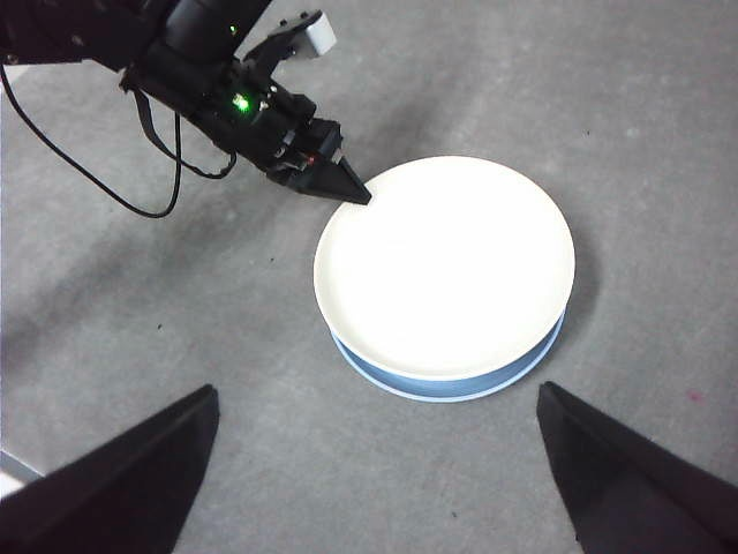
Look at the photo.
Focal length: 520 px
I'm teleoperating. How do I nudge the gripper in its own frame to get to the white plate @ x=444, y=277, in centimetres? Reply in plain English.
Move 5.4 centimetres right, 8.4 centimetres down and 29.2 centimetres forward.

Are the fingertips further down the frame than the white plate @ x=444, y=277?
Yes.

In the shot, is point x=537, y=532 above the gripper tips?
No.

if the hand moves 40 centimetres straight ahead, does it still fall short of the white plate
no

